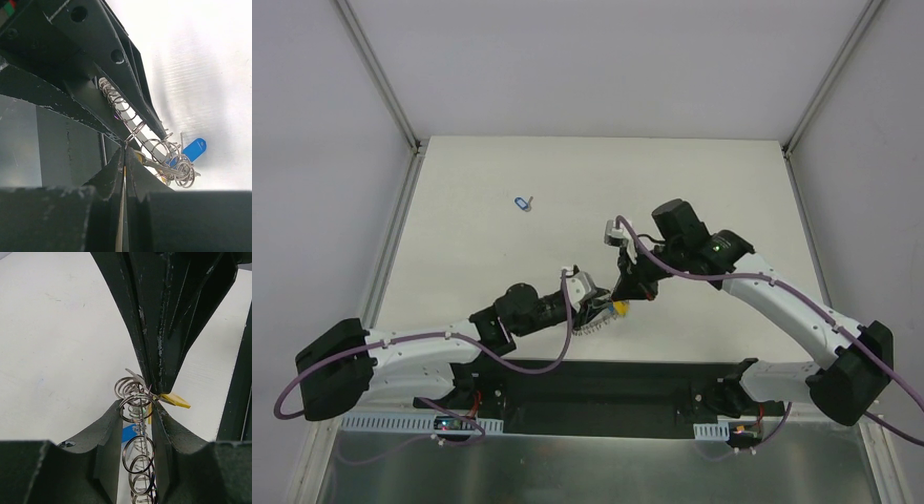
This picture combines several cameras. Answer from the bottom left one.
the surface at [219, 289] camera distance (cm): 11
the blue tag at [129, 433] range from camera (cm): 29
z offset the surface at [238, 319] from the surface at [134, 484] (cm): 17
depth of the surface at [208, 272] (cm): 10
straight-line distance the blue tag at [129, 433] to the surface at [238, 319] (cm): 33
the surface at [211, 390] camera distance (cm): 33
